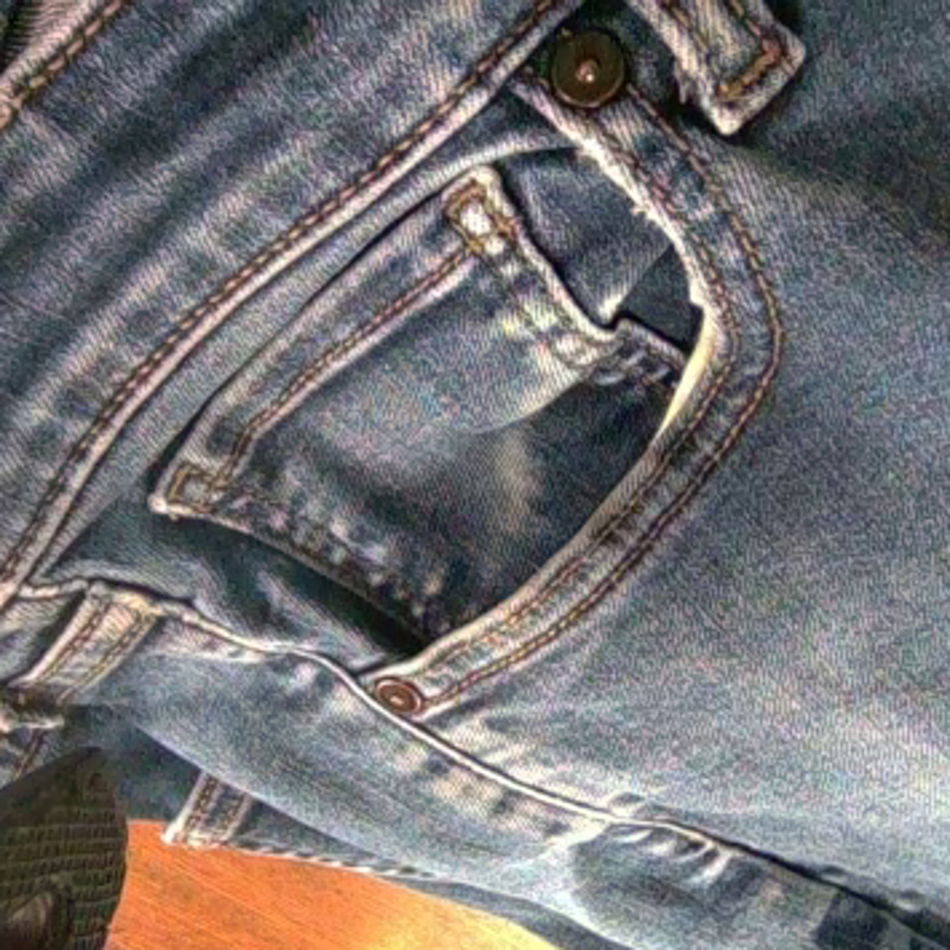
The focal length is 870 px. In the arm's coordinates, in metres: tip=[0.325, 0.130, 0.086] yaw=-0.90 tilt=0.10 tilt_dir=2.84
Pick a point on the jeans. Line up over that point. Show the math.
Jeans: pixel (488, 464)
Where the gripper would land: (585, 413)
Offset right in the picture ~ -0.021 m
Offset up in the picture ~ -0.014 m
Picture right, in the arm's axes = (cos(yaw), sin(yaw)) = (cos(-0.90), sin(-0.90)) = (0.622, -0.783)
Picture up, in the arm's axes = (-sin(yaw), cos(yaw)) = (0.783, 0.622)
Move = offset right * picture right + offset up * picture up = -0.021 * (0.622, -0.783) + (-0.014) * (0.783, 0.622) = (-0.024, 0.008) m
Target = tip + move = (0.325, 0.130) + (-0.024, 0.008) = (0.301, 0.138) m
Length of the move = sqrt((-0.024)**2 + 0.008**2) = 0.025 m
Lined up before moving (within 0.02 m)? 0.025 >= 0.02, so no
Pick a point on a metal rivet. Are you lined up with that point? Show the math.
Metal rivet: pixel (590, 70)
Where the gripper would land: (585, 413)
Offset right in the picture ~ 0.000 m
Offset up in the picture ~ 0.065 m
Picture right, in the arm's axes = (cos(yaw), sin(yaw)) = (cos(-0.90), sin(-0.90)) = (0.622, -0.783)
Picture up, in the arm's axes = (-sin(yaw), cos(yaw)) = (0.783, 0.622)
Move = offset right * picture right + offset up * picture up = 0.000 * (0.622, -0.783) + 0.065 * (0.783, 0.622) = (0.051, 0.040) m
Target = tip + move = (0.325, 0.130) + (0.051, 0.040) = (0.376, 0.170) m
Length of the move = sqrt(0.051**2 + 0.040**2) = 0.065 m
Lined up (within 0.02 m)? 0.065 >= 0.02, so no
